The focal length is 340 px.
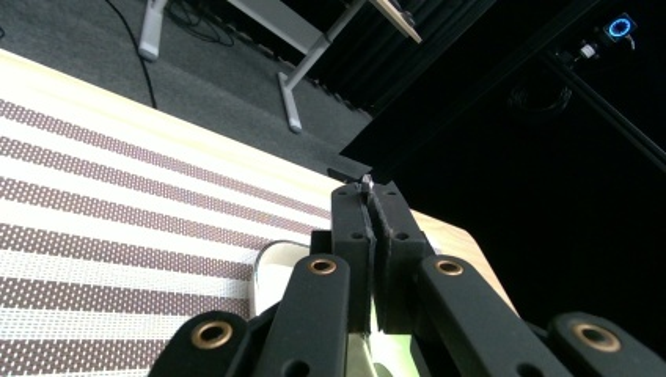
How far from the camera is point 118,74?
1.22 meters

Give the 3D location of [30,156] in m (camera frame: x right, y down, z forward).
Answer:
(-0.143, -0.015, 0.160)

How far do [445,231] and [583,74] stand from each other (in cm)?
115.9

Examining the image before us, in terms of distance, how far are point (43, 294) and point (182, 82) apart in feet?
4.84

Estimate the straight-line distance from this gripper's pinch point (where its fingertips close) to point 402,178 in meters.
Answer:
1.67

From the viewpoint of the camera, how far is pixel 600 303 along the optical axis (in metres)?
1.07

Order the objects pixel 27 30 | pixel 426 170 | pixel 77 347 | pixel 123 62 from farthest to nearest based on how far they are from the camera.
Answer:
pixel 426 170 > pixel 123 62 > pixel 27 30 > pixel 77 347

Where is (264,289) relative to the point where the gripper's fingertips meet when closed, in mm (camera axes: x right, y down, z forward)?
(-50, 53, 90)

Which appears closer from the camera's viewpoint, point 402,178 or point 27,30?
point 27,30

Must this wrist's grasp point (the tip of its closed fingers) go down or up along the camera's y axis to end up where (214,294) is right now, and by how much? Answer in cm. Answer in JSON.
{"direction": "down", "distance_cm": 4.9}

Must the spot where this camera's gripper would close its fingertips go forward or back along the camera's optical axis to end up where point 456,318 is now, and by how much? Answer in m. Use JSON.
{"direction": "back", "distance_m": 0.057}

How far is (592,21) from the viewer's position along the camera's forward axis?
1.22 meters

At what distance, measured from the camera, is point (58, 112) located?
0.18 m

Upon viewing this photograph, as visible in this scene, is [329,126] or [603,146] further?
[329,126]

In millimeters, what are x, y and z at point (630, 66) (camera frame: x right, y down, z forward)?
(996, -408, 1133)

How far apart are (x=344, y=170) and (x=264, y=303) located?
5.769 ft

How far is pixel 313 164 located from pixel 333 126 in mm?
571

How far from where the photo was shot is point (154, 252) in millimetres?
174

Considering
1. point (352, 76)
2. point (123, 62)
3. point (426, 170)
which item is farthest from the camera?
point (352, 76)

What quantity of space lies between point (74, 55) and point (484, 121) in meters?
1.58

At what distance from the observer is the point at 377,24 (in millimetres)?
2162

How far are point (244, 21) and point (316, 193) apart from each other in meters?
2.09

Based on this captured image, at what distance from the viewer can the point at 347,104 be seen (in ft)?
8.70

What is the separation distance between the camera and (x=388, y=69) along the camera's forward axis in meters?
2.45

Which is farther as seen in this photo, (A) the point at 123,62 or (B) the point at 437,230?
(A) the point at 123,62

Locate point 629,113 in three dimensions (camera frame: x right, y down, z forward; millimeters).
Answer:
(963, -244, 1100)

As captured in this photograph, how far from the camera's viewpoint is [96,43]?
123.2 centimetres
